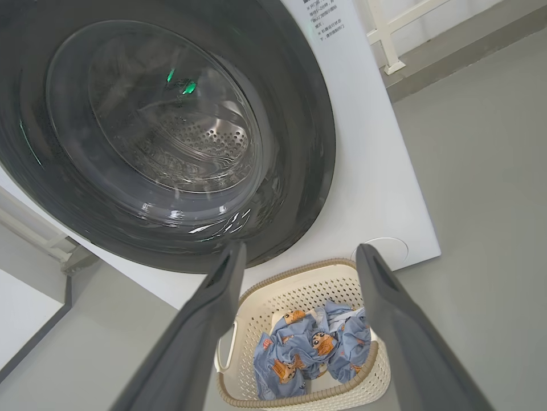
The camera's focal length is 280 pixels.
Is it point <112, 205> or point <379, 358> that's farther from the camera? Point <112, 205>.
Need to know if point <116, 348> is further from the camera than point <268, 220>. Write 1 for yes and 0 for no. 1
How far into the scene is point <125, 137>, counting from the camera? Roughly 45.2 cm.
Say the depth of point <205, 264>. Roughly 49.1 cm.
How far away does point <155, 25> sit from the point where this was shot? Roughly 30.2 cm.
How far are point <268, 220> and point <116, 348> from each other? Roughly 80.6 cm.
